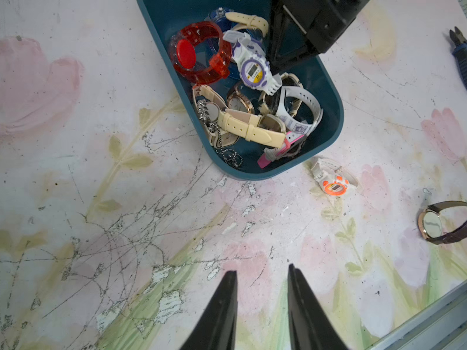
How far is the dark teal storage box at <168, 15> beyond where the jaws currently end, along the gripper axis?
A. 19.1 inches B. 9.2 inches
B.
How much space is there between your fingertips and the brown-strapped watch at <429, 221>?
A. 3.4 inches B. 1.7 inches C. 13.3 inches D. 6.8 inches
C.
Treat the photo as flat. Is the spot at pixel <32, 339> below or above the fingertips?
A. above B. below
B.
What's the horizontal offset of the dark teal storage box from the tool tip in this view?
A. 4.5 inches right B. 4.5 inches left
B.
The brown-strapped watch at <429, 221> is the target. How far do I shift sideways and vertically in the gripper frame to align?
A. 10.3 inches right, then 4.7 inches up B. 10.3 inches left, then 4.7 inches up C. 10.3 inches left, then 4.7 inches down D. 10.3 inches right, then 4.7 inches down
D.
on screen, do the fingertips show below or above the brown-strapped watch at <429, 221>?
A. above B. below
B.
